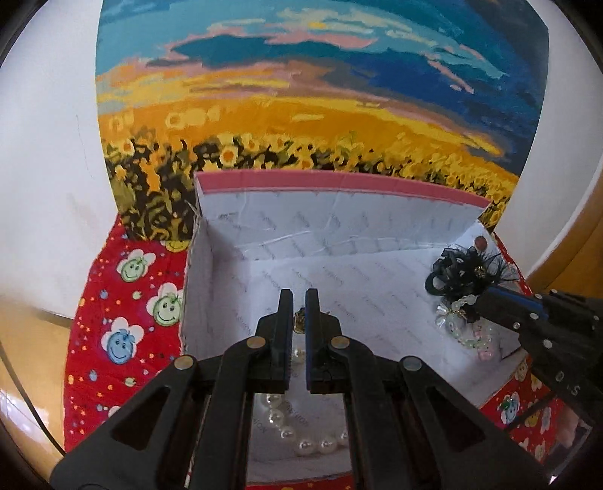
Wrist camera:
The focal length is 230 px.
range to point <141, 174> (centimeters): 15
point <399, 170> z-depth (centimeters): 19
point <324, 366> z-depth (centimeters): 7
